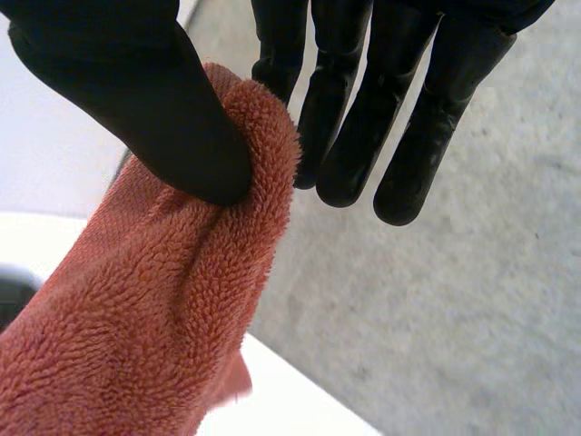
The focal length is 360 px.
Query: Tell me if the point at (457,318) is beyond 30 cm from the camera. Reply YES or NO.
Result: YES
Query: Depth to the point at (287,355), please. Round it.
Result: approximately 74 cm
Query: Give the depth of the point at (525,193) relative to the camera. Round it.
Result: approximately 61 cm
Query: Tell me the distance from the viewpoint to the point at (546,331). Round it.
Result: approximately 58 cm
